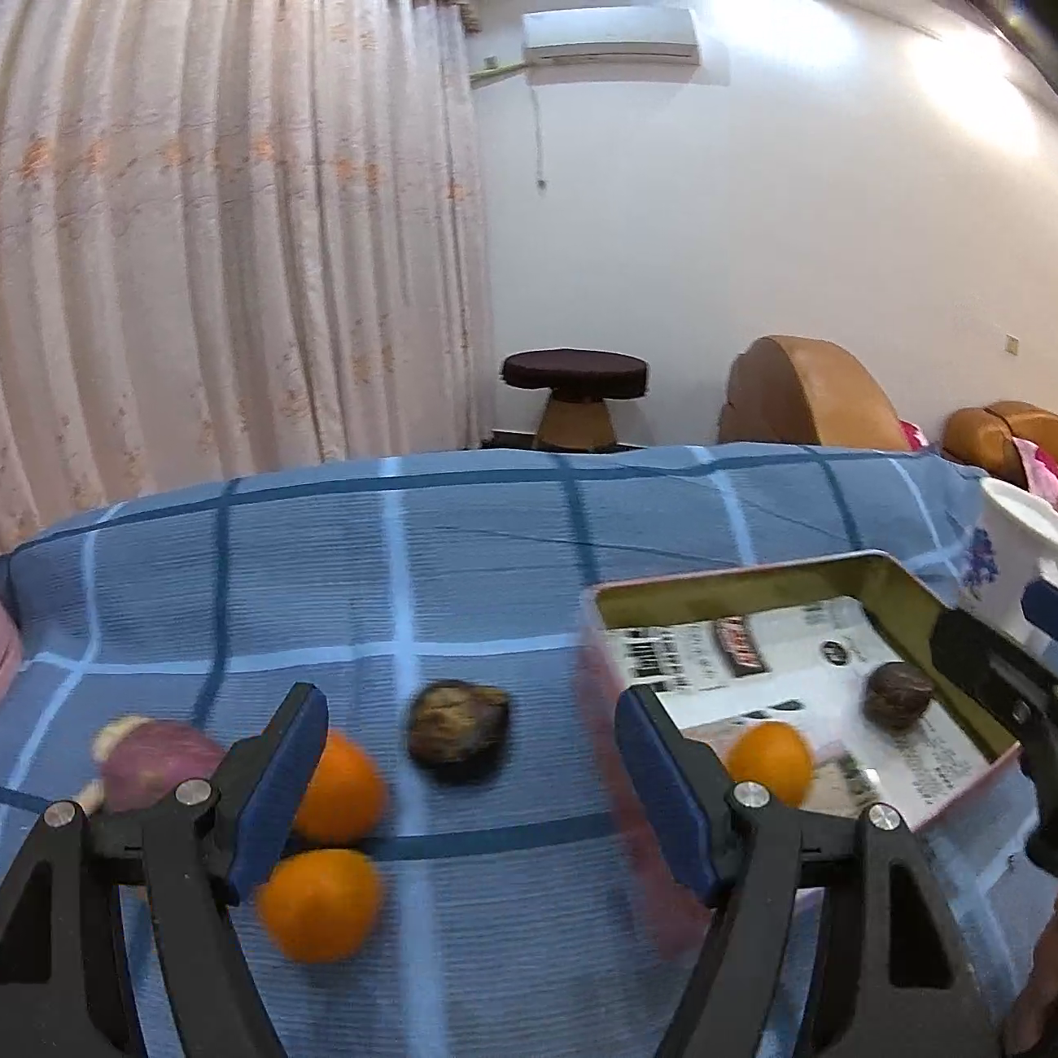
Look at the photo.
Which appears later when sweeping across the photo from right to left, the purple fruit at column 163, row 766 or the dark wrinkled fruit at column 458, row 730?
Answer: the purple fruit
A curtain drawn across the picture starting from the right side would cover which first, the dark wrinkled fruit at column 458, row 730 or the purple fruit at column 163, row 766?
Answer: the dark wrinkled fruit
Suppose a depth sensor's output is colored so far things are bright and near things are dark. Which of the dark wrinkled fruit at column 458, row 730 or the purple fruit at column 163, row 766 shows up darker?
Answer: the purple fruit
